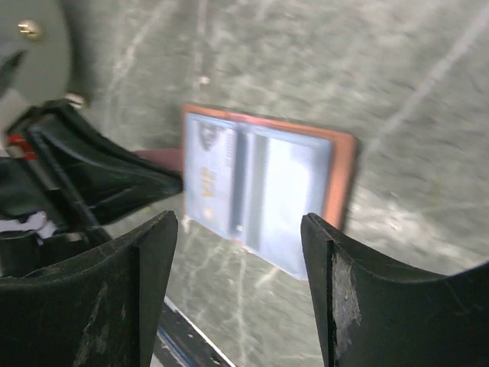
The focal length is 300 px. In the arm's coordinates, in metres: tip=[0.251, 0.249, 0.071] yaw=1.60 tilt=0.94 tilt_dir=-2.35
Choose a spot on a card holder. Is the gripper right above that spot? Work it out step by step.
Card holder: pixel (257, 176)
Going straight down, the gripper lands at: (302, 193)
Error right in the picture ≈ -0.038 m
Error up in the picture ≈ 0.005 m
Picture right, in the arm's axes = (cos(yaw), sin(yaw)) = (cos(1.60), sin(1.60)) = (-0.029, 1.000)
Picture up, in the arm's axes = (-sin(yaw), cos(yaw)) = (-1.000, -0.029)
Move = error right · picture right + error up · picture up = -0.038 · (-0.029, 1.000) + 0.005 · (-1.000, -0.029) = (-0.004, -0.038) m
New position = tip + move = (0.251, 0.249) + (-0.004, -0.038) = (0.247, 0.211) m
Length of the move = √((-0.004)² + (-0.038)²) = 0.038 m
Lined up (within 0.02 m)? 0.038 ≥ 0.02, so no
